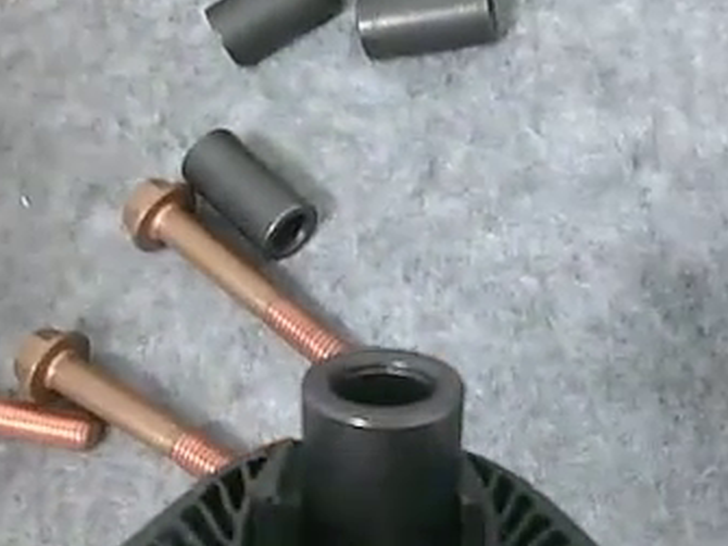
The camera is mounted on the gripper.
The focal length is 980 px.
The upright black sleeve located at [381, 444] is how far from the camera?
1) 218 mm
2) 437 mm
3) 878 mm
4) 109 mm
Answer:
4)
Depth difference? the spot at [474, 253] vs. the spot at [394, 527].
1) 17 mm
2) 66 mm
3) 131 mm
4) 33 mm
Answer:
3)
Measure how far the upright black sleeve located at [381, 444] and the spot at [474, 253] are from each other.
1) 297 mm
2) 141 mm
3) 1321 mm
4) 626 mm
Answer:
2)
